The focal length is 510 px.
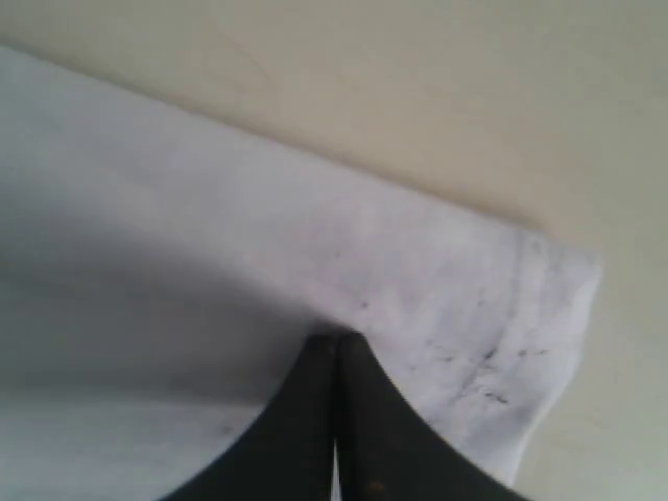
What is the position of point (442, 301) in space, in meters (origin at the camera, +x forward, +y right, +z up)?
(0.117, 0.025, -0.016)

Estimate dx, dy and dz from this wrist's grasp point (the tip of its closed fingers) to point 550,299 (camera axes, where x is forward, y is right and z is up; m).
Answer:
(0.001, 0.049, 0.018)

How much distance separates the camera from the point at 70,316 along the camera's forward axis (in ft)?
0.350

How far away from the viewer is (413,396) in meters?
0.119

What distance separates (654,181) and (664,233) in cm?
1.3

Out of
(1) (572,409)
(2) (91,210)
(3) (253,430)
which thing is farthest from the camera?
(1) (572,409)

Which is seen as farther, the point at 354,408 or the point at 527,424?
the point at 527,424

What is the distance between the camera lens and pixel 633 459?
0.125 meters

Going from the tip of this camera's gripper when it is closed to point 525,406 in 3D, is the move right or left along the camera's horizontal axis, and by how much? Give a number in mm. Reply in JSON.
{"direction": "right", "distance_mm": 44}

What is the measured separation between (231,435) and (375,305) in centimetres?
4.3

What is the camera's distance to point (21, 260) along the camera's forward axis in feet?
0.339

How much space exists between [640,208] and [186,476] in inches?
4.86

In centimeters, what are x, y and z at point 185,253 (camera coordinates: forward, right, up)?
(10.7, -3.1, -0.5)

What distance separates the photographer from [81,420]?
0.359 ft

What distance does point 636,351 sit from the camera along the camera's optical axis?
12.6 cm

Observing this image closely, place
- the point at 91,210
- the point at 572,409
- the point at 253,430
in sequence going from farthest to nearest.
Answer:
the point at 572,409, the point at 91,210, the point at 253,430

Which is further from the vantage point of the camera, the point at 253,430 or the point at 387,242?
the point at 387,242

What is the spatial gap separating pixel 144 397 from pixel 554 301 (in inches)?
3.73

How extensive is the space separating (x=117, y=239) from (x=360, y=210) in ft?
0.167

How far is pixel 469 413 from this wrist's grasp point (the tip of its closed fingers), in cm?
3.2

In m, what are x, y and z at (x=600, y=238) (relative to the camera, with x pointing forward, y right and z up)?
(0.126, 0.065, -0.002)

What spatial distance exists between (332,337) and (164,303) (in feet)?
0.121

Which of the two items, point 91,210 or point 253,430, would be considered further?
point 91,210

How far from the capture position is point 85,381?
0.358ft

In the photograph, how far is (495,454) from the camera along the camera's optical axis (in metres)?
0.122

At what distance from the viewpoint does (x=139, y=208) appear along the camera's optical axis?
4.13 inches

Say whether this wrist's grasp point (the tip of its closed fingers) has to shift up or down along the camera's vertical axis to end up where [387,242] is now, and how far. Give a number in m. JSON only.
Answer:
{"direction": "up", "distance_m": 0.031}
